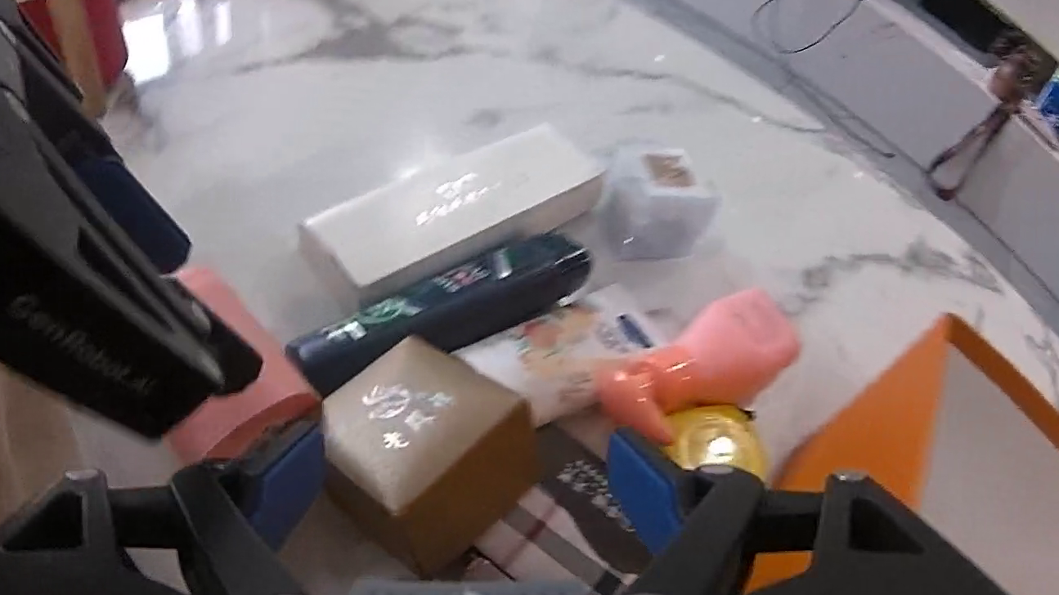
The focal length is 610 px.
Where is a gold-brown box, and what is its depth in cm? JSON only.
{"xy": [427, 445], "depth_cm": 18.3}
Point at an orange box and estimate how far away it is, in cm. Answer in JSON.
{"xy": [968, 445], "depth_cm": 19.0}
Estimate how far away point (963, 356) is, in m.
0.18
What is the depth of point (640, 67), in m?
0.47
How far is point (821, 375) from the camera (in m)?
0.30
